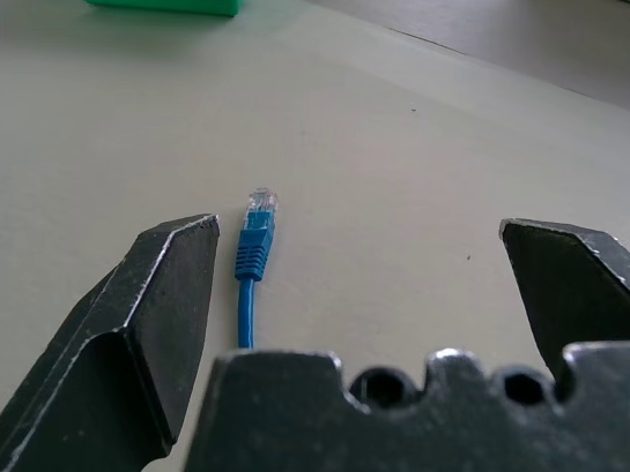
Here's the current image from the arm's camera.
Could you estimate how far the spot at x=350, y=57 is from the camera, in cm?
27.9 centimeters
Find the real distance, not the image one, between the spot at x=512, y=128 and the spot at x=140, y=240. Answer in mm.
217 millimeters
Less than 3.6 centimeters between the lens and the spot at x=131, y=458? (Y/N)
N
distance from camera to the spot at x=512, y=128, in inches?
9.3 inches
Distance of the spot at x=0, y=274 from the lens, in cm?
17.5 centimeters
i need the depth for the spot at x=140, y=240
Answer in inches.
3.1 inches
